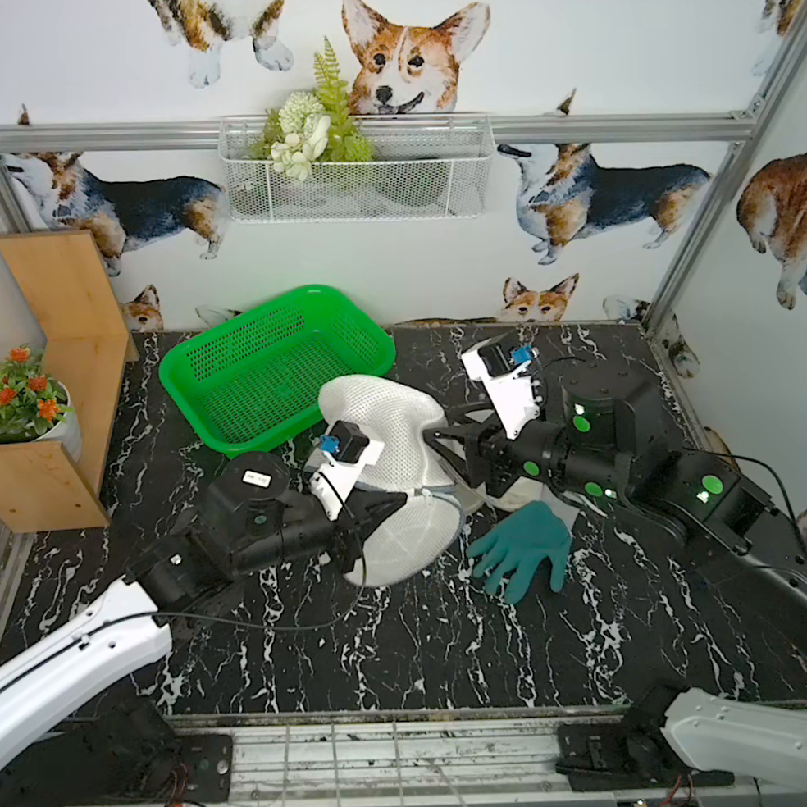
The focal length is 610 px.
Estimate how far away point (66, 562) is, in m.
0.932
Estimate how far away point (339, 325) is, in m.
1.187
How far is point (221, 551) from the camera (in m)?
0.540
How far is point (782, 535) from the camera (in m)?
0.454
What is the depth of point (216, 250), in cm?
113.4
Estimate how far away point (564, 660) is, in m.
0.836
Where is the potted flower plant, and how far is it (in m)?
(19, 401), 0.840 m
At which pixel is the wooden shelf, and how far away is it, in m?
(33, 486), 0.853 m
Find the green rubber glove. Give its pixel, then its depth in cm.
(533, 532), 94.5 cm
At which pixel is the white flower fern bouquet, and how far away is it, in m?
(304, 132), 0.810 m
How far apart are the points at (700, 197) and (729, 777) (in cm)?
87.2
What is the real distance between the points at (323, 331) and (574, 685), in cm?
72.4
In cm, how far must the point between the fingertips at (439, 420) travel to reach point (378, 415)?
6.8
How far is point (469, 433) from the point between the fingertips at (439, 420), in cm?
9.0
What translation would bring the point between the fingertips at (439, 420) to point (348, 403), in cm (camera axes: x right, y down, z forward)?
-9.9, -1.9, -1.1
